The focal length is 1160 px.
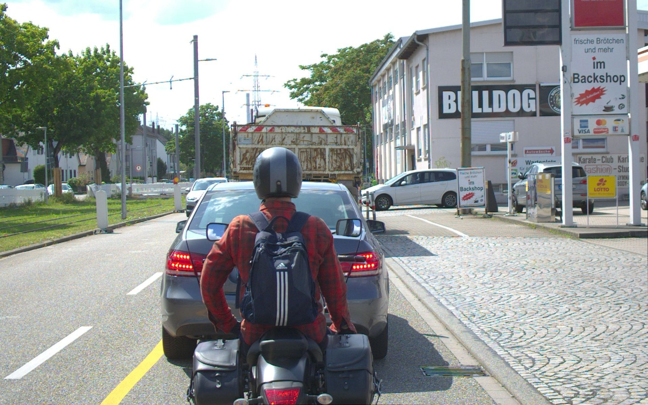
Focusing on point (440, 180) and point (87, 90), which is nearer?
point (440, 180)

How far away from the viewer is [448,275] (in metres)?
16.9

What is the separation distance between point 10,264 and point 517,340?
12.4 metres

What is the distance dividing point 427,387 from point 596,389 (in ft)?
3.97

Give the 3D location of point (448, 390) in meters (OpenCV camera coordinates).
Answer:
(0.91, 1.37, 8.30)

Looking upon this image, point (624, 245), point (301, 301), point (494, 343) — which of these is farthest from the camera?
point (624, 245)

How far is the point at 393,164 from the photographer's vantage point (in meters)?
77.2

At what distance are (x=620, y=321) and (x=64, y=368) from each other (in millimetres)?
5453

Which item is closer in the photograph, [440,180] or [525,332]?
[525,332]

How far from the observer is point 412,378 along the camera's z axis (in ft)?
29.2

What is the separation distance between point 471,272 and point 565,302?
168 inches

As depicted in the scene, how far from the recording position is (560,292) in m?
14.1

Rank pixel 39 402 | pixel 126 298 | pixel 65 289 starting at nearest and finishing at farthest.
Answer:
pixel 39 402, pixel 126 298, pixel 65 289

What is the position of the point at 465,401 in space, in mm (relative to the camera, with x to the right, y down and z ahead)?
(986, 1388, 7955)

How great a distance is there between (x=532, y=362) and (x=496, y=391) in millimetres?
1171

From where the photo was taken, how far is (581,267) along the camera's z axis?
17370 millimetres

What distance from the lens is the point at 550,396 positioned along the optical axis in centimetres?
797

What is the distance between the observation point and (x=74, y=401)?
7.96 metres

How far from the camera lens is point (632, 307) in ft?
40.0

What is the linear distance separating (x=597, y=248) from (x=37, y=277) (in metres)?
9.89

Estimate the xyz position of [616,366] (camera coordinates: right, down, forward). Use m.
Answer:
(2.26, 1.28, 8.89)

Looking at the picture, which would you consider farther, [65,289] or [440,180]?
[440,180]

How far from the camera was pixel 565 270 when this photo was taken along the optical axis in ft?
55.7
